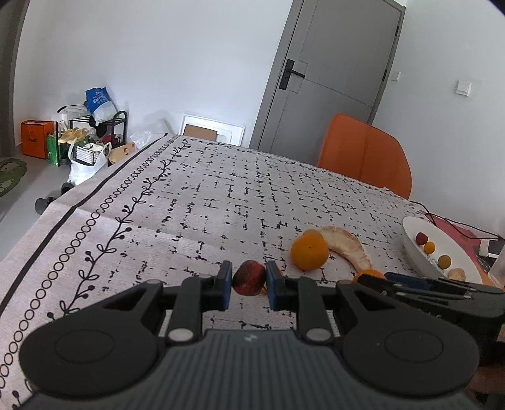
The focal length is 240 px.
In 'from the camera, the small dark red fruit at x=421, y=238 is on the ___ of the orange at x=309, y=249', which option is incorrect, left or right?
left

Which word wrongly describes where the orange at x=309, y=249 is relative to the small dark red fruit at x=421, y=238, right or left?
right

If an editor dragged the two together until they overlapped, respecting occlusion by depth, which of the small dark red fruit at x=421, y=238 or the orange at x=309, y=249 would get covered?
the small dark red fruit

